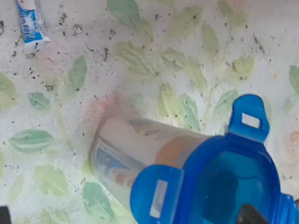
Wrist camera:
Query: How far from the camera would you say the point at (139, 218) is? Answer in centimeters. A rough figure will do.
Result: Estimated at 19 centimeters.
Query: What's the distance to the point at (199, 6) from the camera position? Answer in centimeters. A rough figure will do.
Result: Estimated at 35 centimeters.
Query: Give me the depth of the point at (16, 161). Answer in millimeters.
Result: Depth: 266 millimeters.
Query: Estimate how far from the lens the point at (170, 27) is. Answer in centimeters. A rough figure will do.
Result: Somewhere near 33 centimeters.
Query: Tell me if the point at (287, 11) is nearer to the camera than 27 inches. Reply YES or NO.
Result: YES
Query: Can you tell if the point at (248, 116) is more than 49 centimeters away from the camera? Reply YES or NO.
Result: NO
